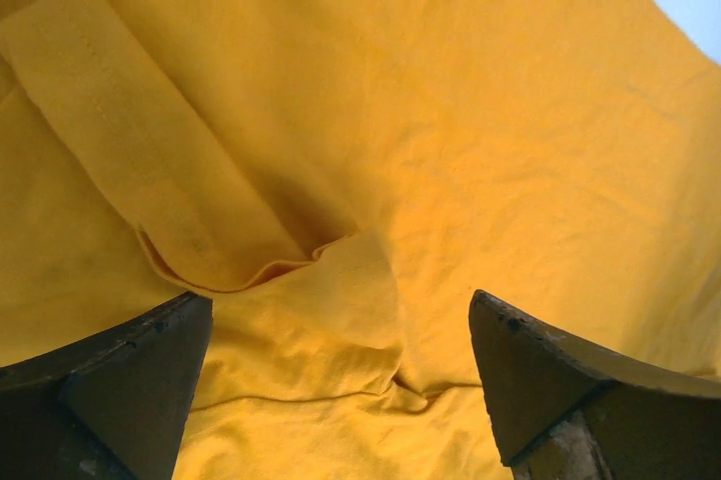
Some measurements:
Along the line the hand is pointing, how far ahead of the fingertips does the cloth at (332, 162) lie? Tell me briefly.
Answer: The gripper's remaining advance to be level with the cloth at (332, 162) is 5.0 centimeters.
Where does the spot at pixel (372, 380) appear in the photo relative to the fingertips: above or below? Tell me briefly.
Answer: The spot at pixel (372, 380) appears below the fingertips in the photo.
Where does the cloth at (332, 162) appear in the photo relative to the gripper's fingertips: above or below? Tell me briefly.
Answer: In the photo, the cloth at (332, 162) is above the gripper's fingertips.
